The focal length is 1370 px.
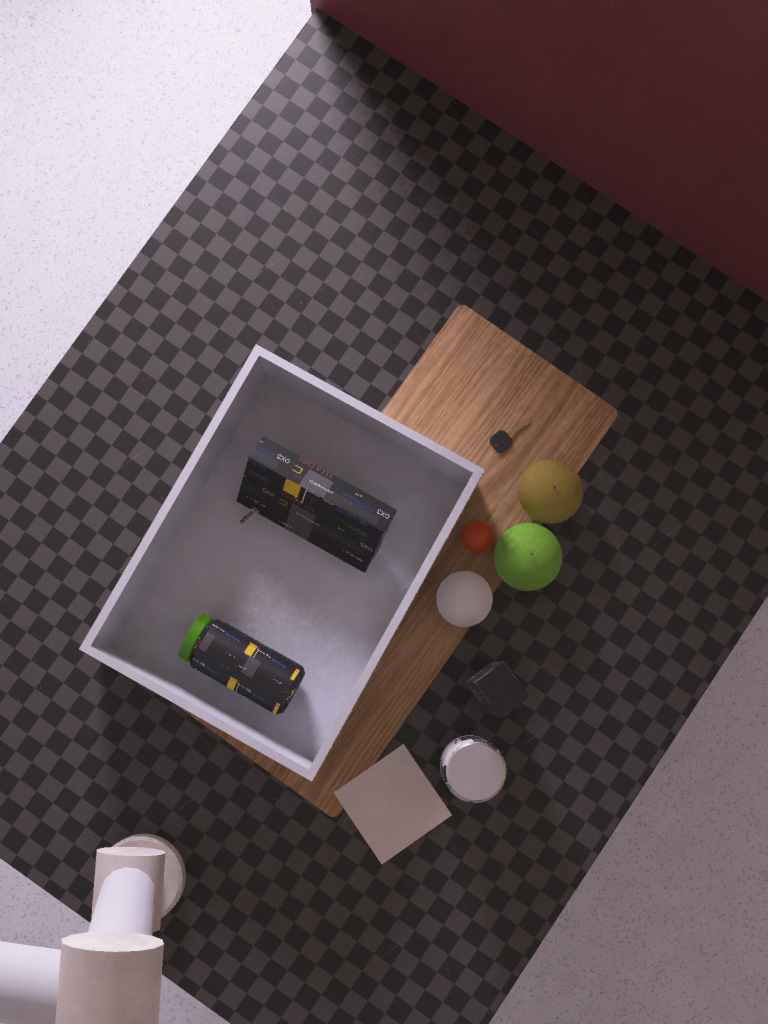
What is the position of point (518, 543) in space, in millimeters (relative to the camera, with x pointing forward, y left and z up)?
(1600, -157, -37)

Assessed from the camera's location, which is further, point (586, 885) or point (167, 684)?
point (586, 885)

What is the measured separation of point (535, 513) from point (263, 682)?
14.79 inches

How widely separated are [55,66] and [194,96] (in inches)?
10.67

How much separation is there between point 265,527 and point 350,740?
0.28m

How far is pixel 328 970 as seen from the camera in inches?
63.48

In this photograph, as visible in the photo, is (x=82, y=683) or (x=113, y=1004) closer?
(x=113, y=1004)

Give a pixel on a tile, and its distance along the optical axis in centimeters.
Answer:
(392, 804), 163.1 centimeters

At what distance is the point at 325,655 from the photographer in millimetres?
1652

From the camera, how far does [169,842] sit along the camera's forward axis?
5.333 ft

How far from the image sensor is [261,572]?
1.66 metres

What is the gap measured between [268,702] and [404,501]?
0.967ft

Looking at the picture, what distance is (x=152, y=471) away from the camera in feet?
5.52

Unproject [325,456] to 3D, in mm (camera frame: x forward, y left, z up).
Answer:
(1681, 72, 68)

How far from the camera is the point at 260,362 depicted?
5.266 ft

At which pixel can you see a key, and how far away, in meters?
[506, 437], 1.683 meters

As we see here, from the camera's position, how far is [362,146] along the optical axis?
5.686ft

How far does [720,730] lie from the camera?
8.032ft
